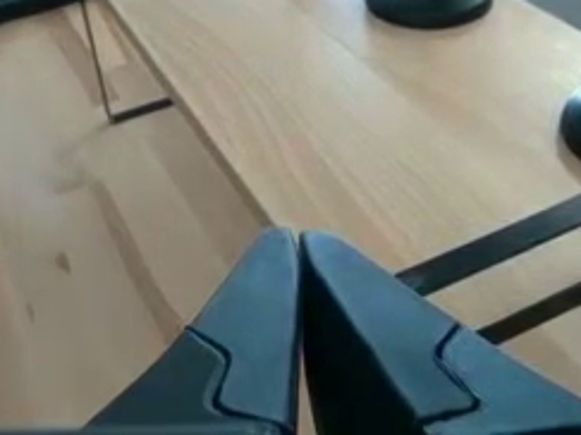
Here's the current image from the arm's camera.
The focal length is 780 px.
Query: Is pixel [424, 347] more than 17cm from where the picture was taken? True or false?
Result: false
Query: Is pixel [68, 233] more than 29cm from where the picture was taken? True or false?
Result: true
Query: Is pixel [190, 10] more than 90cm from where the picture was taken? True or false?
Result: false
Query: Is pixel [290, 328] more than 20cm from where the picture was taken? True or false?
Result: false
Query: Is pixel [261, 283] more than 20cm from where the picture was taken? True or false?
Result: false
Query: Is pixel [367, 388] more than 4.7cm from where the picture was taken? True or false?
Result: true
